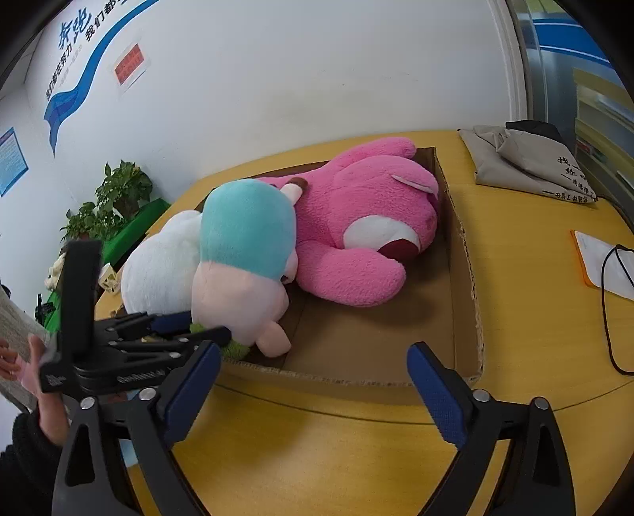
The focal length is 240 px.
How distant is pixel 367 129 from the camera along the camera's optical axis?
2.310ft

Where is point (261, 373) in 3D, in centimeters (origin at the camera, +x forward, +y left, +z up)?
(17.6, 4.1, -7.7)

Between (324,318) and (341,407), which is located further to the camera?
(324,318)

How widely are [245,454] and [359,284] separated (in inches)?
8.02

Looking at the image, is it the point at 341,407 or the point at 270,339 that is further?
the point at 270,339

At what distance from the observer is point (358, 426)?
0.18m

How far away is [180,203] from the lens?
0.85m

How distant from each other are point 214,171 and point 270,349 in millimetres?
1000

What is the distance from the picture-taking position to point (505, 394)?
5.93 inches

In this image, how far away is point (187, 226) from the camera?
0.957 ft

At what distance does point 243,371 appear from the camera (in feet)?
0.64

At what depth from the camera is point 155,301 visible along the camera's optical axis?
0.770 ft

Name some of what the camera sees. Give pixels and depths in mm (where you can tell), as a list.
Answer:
- black cable [603, 287]
- pink bear [357, 222]: 224 mm
- shallow cardboard box [462, 253]: 184 mm
- folded grey bag [531, 162]
- white plush [159, 265]: 239 mm

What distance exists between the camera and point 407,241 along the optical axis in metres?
0.21

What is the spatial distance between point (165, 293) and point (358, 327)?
217mm

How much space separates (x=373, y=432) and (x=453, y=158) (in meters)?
0.56

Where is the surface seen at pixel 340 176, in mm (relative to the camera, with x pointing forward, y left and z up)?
(250, -29, 106)

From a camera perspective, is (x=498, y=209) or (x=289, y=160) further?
(x=289, y=160)
